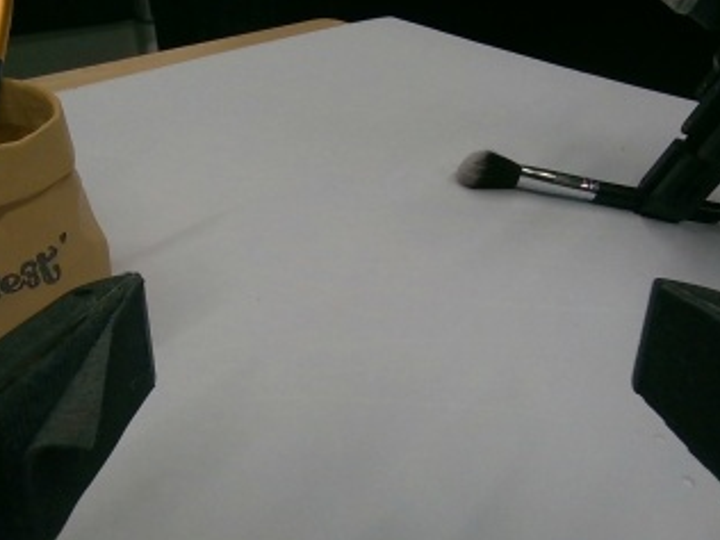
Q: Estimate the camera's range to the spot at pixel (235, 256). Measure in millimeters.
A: Approximately 234 millimeters.
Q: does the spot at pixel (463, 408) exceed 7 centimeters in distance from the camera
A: Yes
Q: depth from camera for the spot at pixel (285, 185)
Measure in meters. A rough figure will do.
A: I'd say 0.29 meters.
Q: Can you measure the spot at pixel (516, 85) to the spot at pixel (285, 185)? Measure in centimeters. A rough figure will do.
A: Approximately 28 centimeters.
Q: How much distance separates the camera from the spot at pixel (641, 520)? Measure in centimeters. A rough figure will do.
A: Maybe 15 centimeters.
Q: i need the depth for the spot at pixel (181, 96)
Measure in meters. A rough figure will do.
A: The spot at pixel (181, 96) sits about 0.37 meters away.
